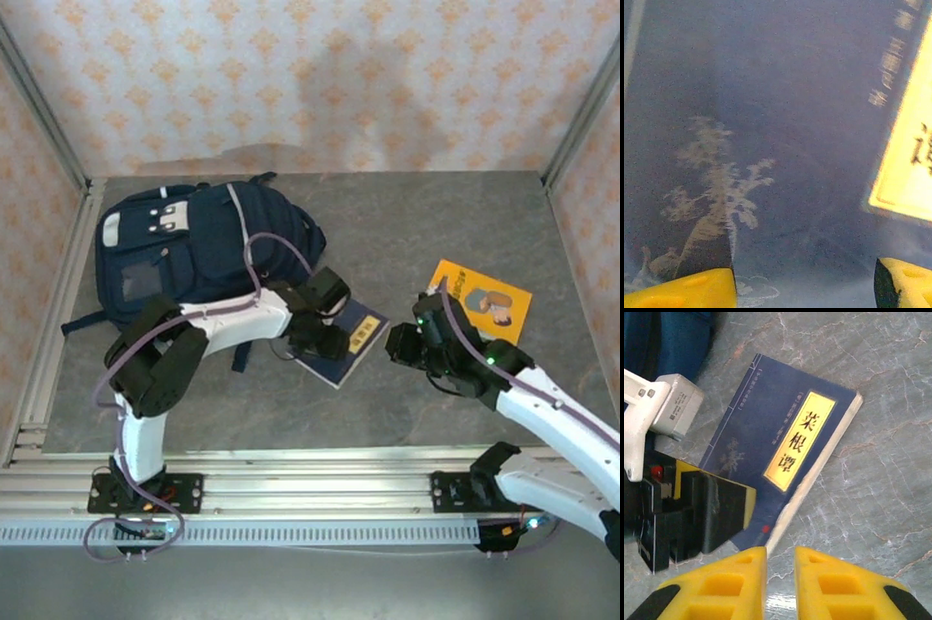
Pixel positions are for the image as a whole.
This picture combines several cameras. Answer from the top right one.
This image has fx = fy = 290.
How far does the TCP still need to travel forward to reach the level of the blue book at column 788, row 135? About 11 millimetres along the axis.
